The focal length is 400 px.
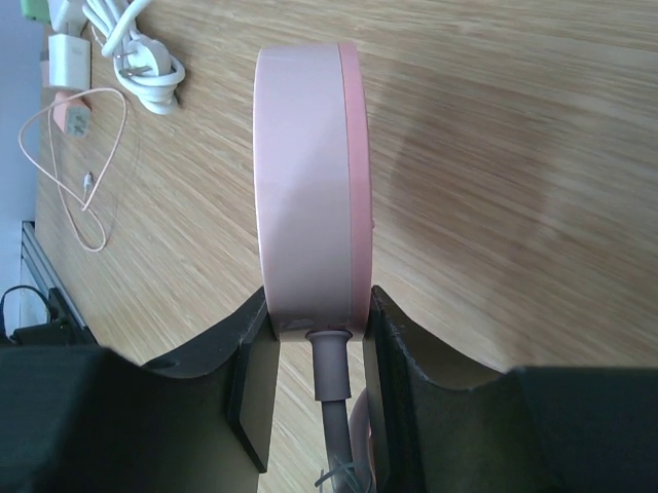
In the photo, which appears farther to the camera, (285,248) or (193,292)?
(193,292)

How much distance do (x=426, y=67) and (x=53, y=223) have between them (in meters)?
0.646

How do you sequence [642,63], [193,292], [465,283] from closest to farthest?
1. [642,63]
2. [465,283]
3. [193,292]

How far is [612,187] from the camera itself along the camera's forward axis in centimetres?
14.6

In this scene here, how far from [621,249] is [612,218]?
0.038ft

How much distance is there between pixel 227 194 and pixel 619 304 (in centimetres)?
25.2

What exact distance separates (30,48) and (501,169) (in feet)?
2.484

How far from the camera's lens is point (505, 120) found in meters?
0.169

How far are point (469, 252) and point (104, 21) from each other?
0.373 metres

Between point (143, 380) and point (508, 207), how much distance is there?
164 millimetres

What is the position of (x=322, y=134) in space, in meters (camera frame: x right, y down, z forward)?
(-0.002, -0.027, 0.096)

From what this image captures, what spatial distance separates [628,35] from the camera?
0.140 metres

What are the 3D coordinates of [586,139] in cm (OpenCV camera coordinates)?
(9.7, -4.0, 15.0)

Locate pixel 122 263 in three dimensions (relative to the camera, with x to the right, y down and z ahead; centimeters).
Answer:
(-23.5, 2.0, 45.3)

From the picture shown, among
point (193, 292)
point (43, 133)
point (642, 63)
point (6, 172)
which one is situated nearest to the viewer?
point (642, 63)

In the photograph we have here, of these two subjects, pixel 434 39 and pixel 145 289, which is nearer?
pixel 434 39

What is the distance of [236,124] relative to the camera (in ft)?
0.960

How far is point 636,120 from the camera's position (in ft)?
0.459

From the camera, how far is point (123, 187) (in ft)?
1.425

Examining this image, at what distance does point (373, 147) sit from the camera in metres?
0.215

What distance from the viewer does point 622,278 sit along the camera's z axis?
14.6 centimetres

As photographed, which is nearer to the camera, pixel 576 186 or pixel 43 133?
pixel 576 186

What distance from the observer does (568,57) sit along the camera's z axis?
0.500 ft
